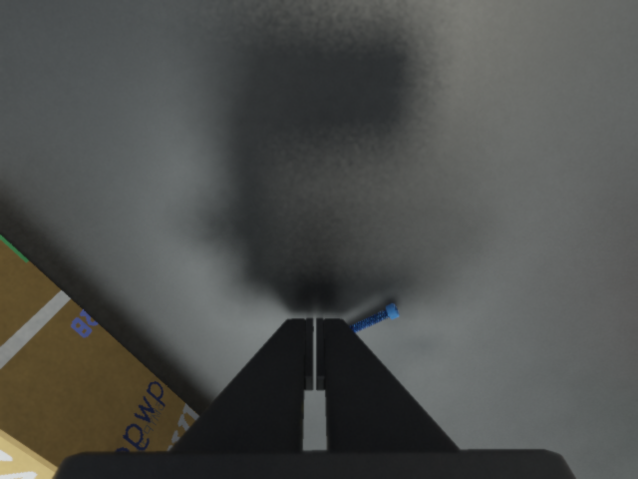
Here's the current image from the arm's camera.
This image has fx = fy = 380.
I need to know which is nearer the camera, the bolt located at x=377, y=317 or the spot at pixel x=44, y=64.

the spot at pixel x=44, y=64

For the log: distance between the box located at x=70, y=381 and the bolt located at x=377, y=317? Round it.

9 cm

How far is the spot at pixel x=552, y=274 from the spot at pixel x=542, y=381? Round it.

5 cm

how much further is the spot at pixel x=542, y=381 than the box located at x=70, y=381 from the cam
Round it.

3 cm

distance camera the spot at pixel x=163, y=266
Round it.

12 cm

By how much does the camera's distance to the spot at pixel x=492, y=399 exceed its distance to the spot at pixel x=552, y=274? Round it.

3 cm

